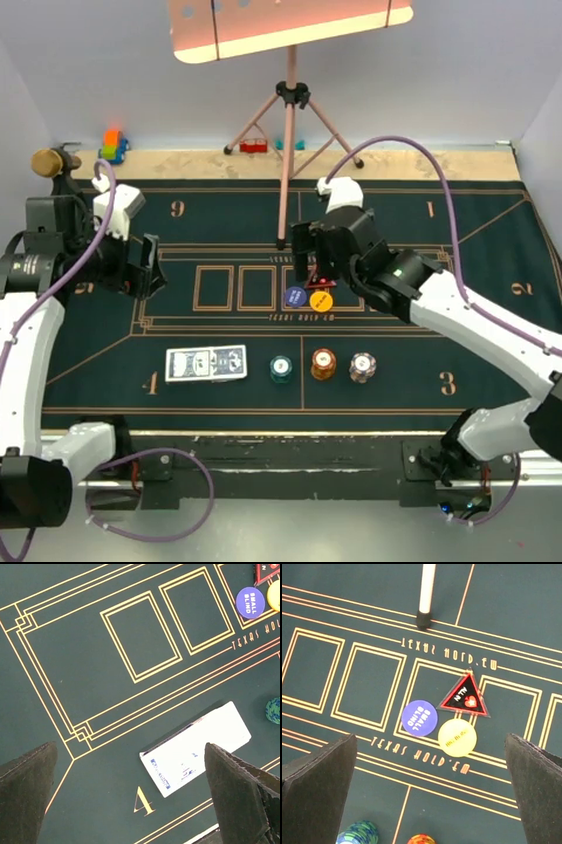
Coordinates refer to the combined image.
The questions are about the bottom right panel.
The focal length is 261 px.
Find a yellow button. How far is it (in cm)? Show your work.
Pixel: (457, 737)
Opposite edges: (437, 738), (477, 738)
Apparent size = 477 - 437 = 40 px
Physical size ≈ 5.0 cm
Distance from the camera = focal length * physical size / apparent size = 261 * 5.0 / 40 = 32.6 cm
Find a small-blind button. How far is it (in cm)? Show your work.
Pixel: (419, 718)
Opposite edges: (401, 718), (437, 718)
Apparent size = 437 - 401 = 36 px
Physical size ≈ 4.8 cm
Distance from the camera = focal length * physical size / apparent size = 261 * 4.8 / 36 = 34.8 cm
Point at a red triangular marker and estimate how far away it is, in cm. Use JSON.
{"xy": [465, 698], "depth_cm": 33.4}
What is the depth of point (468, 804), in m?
0.326
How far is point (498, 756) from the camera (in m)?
0.329
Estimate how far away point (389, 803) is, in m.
0.336
